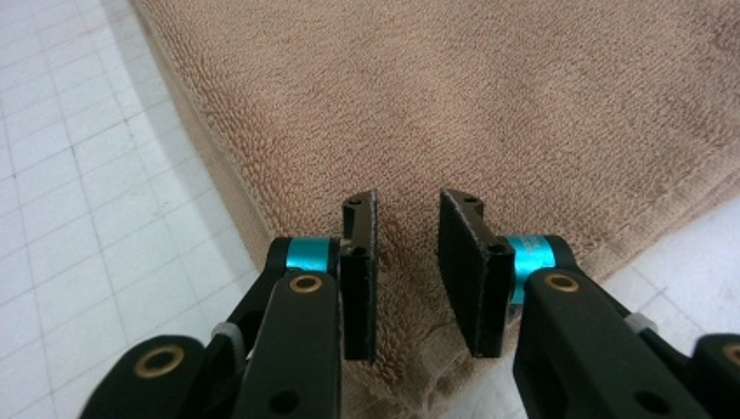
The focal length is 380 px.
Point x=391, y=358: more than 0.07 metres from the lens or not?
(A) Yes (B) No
A

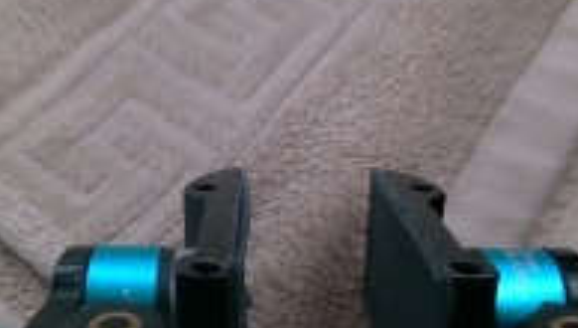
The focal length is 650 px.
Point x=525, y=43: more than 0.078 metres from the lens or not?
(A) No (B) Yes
B

